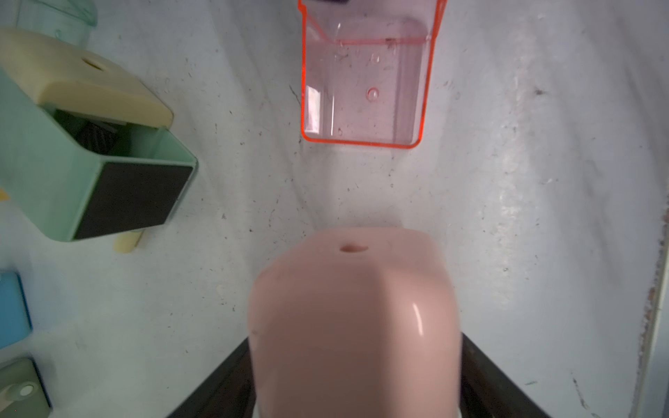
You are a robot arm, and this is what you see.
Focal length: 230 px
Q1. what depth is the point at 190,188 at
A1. about 14.5cm

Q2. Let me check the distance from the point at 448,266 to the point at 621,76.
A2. about 10.0cm

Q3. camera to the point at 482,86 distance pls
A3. about 10.5cm

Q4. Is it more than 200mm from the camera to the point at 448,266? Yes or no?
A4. no

